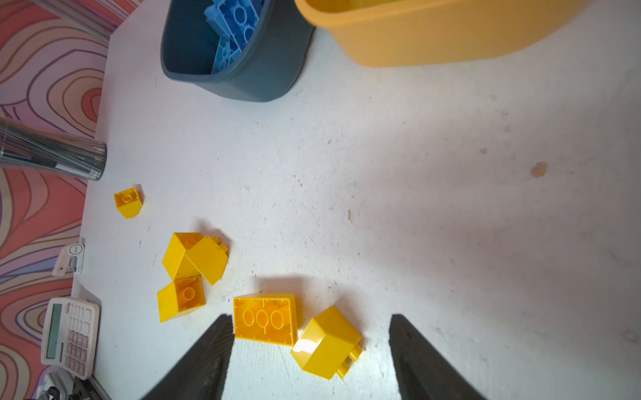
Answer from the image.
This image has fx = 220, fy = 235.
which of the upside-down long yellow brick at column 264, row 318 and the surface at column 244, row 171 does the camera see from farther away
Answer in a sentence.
The surface at column 244, row 171, it's more distant.
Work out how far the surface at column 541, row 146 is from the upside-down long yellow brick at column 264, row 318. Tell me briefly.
approx 0.210 m
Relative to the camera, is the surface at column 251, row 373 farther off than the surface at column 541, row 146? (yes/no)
Yes.
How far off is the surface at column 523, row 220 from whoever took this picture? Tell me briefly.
Roughly 0.121 m.
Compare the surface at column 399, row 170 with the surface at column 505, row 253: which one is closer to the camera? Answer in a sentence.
The surface at column 505, row 253 is nearer.
